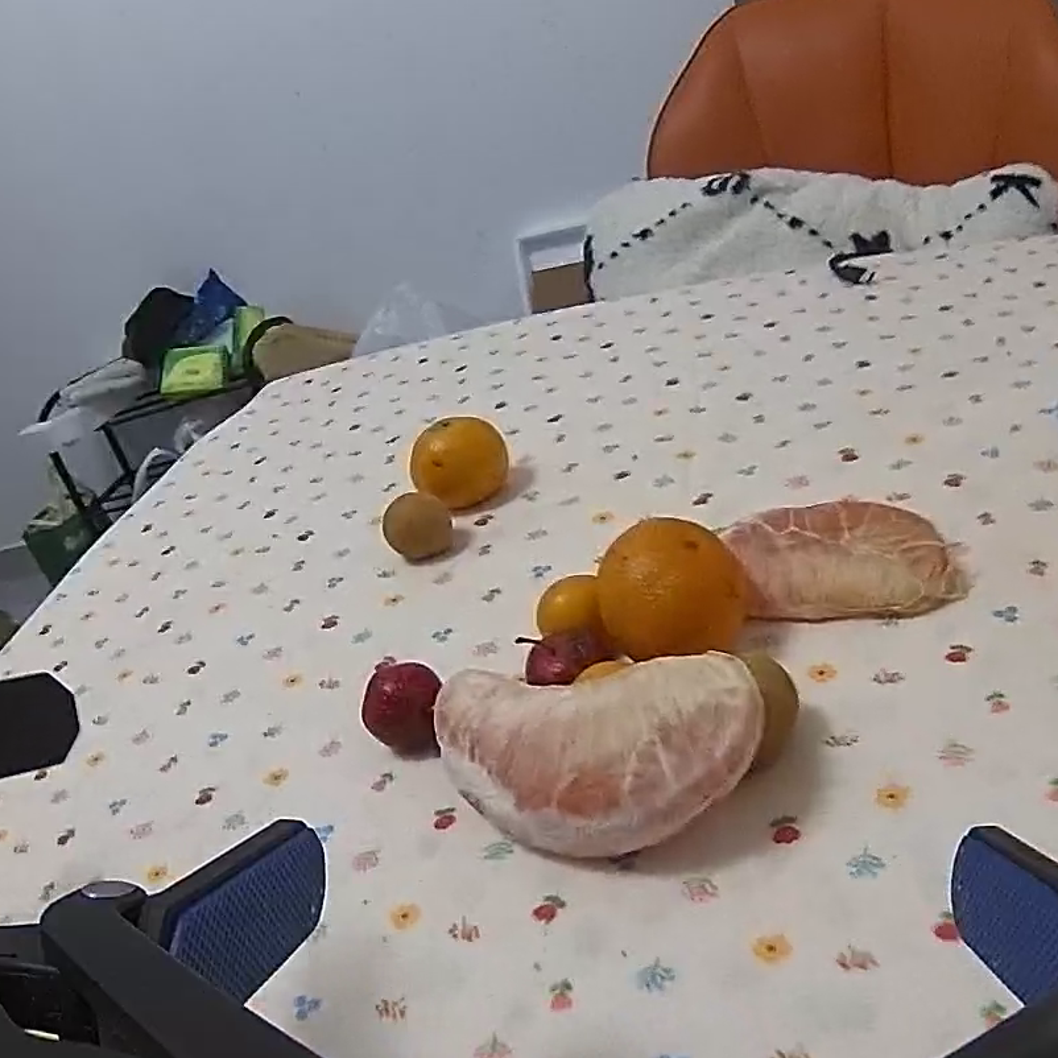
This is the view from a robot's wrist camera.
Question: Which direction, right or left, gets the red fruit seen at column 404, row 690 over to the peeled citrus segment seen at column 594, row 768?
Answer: right

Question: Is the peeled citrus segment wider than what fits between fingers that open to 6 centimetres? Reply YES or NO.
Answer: NO

